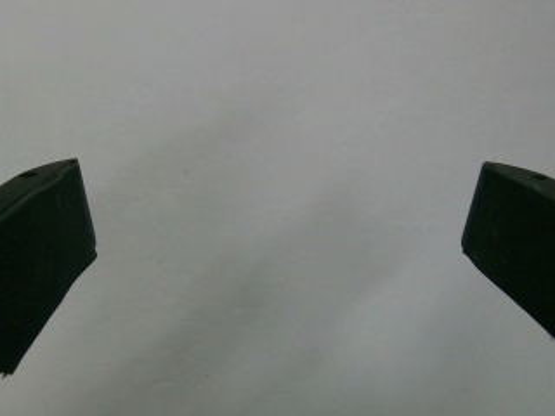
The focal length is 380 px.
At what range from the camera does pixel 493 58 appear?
0.220 metres

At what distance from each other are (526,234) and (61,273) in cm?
9.4

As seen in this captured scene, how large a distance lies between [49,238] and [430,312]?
14.1cm

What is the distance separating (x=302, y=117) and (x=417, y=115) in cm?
6.0

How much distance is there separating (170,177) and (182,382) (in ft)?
0.292

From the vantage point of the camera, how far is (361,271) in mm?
161

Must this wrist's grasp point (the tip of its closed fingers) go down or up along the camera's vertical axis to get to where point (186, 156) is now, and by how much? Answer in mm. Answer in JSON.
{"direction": "up", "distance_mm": 20}

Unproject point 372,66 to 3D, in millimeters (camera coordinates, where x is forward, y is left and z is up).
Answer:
(213, -52, 79)

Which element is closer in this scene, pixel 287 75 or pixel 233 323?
pixel 233 323

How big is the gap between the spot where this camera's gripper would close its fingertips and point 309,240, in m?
0.063

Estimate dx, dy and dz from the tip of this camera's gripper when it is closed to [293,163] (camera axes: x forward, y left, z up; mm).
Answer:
(75, -9, 17)

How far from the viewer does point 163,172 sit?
6.95 inches

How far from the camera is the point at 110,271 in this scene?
154mm

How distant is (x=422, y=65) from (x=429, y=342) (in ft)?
0.491

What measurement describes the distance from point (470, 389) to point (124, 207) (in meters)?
0.159

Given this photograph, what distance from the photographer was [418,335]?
0.152 meters

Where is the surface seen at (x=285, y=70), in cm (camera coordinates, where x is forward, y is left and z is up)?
(20.9, -0.4, 7.6)

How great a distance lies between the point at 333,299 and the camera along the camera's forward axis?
0.156 metres

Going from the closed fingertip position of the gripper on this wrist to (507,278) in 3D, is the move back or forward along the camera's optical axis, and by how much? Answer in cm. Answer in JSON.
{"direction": "back", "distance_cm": 2.8}

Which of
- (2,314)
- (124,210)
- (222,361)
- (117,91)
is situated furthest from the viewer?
(117,91)

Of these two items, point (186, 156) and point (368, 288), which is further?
point (186, 156)

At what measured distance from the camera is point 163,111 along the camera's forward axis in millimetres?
192

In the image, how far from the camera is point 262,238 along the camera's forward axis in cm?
16.5

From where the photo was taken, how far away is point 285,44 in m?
0.218

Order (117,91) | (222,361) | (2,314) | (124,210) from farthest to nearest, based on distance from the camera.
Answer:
(117,91) → (124,210) → (222,361) → (2,314)

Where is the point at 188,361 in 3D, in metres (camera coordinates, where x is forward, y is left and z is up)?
(0.141, 0.034, -0.058)

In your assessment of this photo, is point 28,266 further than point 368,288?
No
